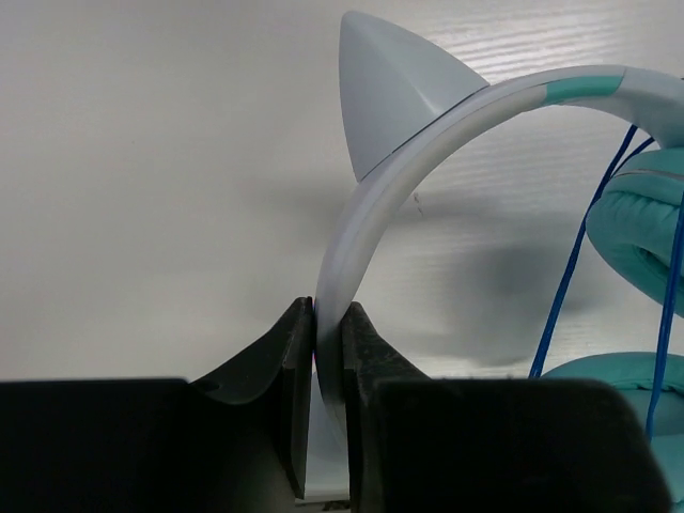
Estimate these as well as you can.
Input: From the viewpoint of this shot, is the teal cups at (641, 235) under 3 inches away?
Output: No
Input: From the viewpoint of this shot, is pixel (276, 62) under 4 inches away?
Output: No
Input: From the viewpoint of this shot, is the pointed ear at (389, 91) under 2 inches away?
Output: No
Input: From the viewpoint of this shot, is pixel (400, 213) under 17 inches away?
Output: Yes
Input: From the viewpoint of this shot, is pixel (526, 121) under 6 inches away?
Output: No
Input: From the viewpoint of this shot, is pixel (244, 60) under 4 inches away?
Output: No
